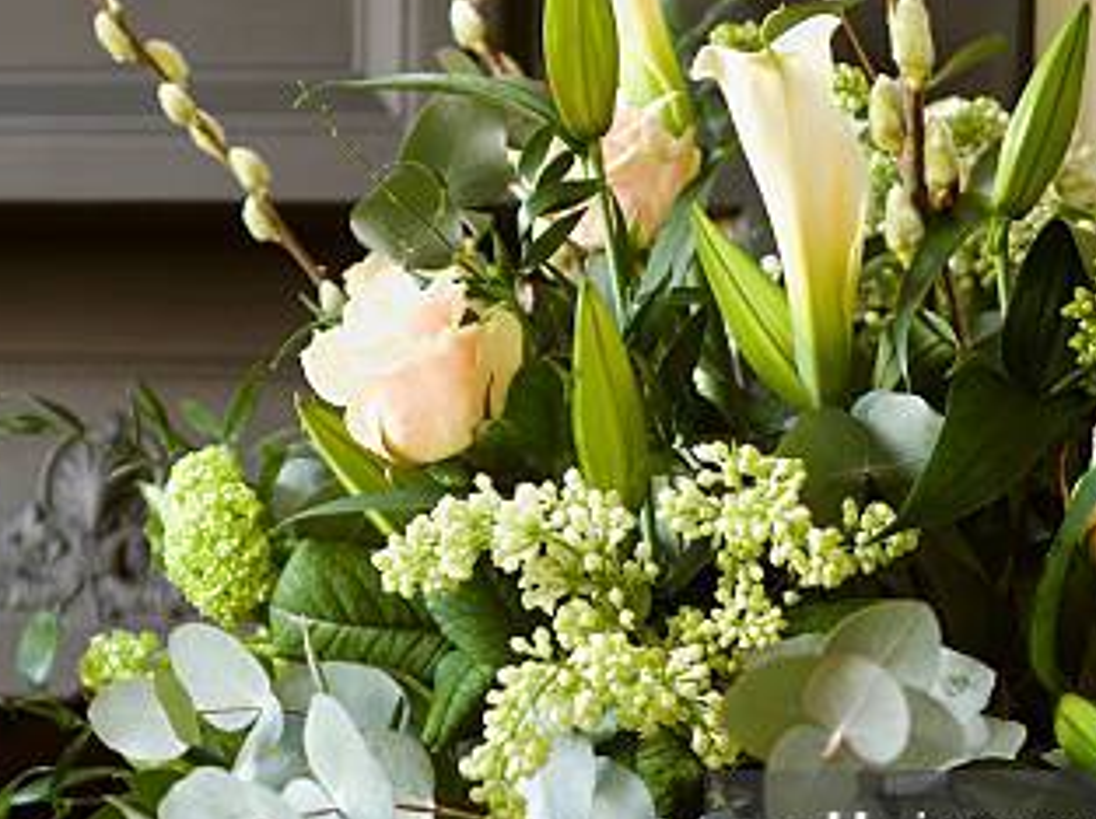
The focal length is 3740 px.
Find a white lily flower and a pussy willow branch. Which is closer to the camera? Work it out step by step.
White lily flower: pixel (803, 183), depth ≈ 121.2 cm
Pussy willow branch: pixel (134, 50), depth ≈ 140.2 cm
Comparison: 121.2 < 140.2
Answer: white lily flower
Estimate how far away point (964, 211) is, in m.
1.23
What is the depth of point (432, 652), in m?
1.27
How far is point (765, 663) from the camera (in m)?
1.12
